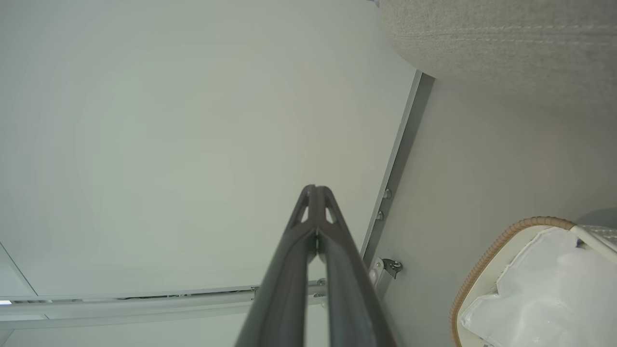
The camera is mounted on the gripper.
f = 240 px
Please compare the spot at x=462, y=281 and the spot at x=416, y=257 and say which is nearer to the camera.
The spot at x=462, y=281
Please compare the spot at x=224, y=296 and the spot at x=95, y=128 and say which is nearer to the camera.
The spot at x=95, y=128
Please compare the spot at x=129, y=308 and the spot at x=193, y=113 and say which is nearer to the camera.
The spot at x=193, y=113
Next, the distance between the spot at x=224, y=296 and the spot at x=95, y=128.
60.5cm
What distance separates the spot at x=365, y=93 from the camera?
60.5cm
